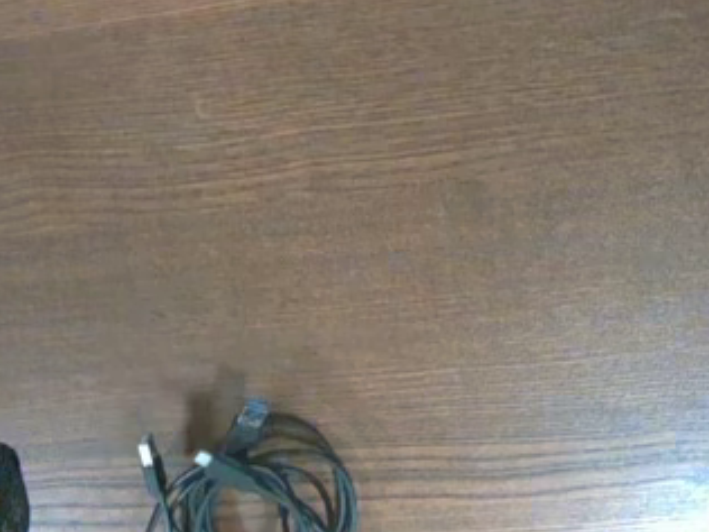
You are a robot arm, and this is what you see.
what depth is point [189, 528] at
It's 39.7 cm away.
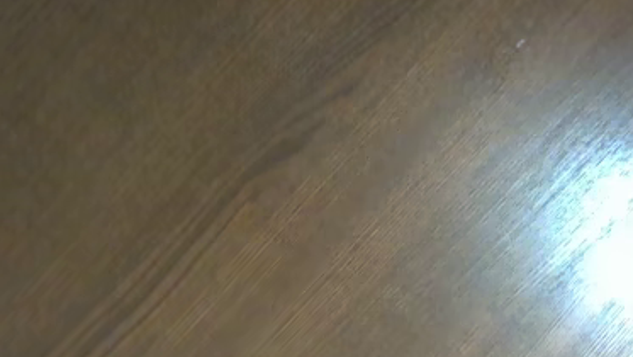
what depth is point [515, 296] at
It's 38.5 cm away.
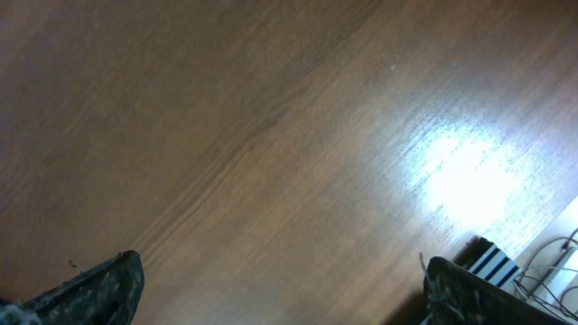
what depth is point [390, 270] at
It's 40.4 cm away.
